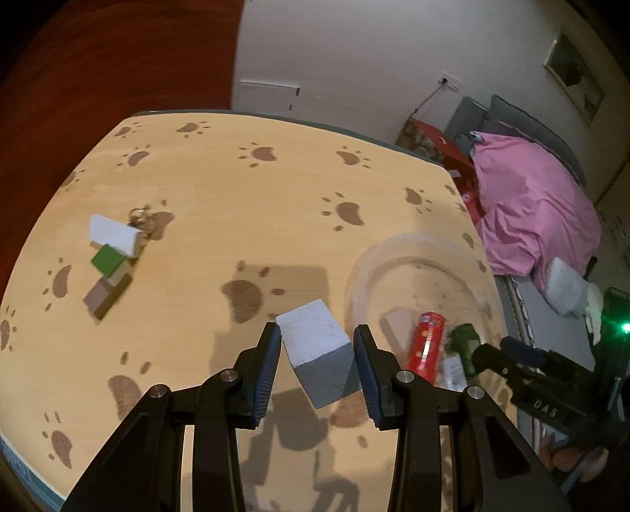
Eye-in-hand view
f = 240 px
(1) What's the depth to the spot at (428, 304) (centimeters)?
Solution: roughly 27.0 cm
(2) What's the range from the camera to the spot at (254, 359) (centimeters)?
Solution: roughly 8.5 cm
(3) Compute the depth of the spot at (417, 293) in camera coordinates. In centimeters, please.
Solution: roughly 27.5 cm
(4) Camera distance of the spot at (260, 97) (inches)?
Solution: roughly 51.2 in
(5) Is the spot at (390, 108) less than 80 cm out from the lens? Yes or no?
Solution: no
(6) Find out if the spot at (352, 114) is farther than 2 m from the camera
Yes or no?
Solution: no
